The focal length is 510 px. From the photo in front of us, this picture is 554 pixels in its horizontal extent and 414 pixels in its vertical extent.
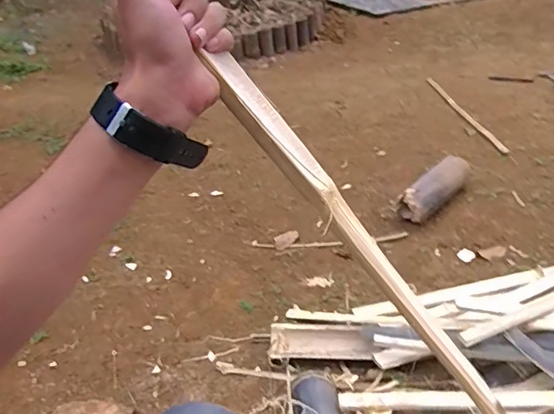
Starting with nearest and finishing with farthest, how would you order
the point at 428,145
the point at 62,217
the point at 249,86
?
the point at 62,217
the point at 249,86
the point at 428,145

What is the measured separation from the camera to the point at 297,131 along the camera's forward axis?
2164 millimetres

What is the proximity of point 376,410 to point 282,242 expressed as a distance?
629 millimetres

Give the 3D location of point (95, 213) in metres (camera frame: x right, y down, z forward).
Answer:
(-0.123, 0.004, 0.347)

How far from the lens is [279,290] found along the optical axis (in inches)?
52.30

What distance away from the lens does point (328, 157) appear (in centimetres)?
192.0

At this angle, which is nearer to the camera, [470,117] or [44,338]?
[44,338]

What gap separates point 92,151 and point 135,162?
28 millimetres

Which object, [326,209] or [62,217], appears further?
[326,209]

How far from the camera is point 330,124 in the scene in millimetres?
2242

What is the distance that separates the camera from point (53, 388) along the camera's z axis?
1.08m

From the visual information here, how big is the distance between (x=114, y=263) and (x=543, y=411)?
1.09 metres

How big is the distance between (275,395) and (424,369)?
31.7cm

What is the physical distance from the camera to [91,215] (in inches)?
13.64

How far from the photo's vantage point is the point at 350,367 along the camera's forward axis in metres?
1.10

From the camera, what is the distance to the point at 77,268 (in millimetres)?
363

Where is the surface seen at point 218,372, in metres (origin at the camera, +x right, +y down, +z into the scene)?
(-0.127, 0.358, 1.102)

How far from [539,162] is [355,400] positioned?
128.6cm

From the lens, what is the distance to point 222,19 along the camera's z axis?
365 mm

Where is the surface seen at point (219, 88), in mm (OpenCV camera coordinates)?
(-41, -83, 358)

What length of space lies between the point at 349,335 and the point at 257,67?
2043 millimetres

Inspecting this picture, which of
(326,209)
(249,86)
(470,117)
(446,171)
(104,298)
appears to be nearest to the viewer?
(249,86)

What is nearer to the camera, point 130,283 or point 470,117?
point 130,283
